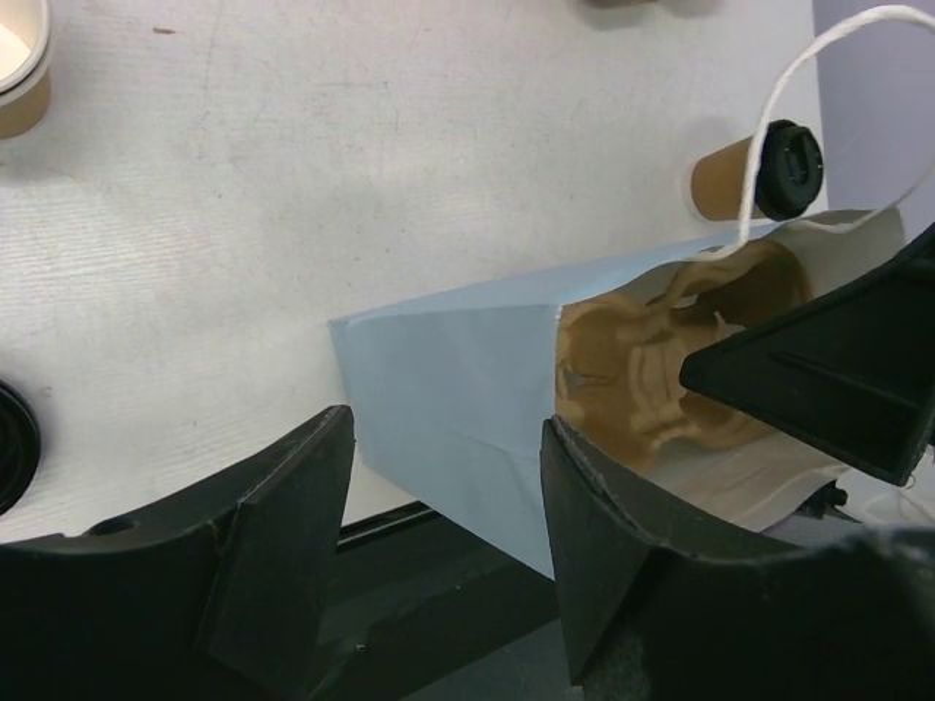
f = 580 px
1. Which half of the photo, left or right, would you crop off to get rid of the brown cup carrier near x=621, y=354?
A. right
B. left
A
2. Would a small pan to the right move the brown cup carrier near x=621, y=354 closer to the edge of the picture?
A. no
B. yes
A
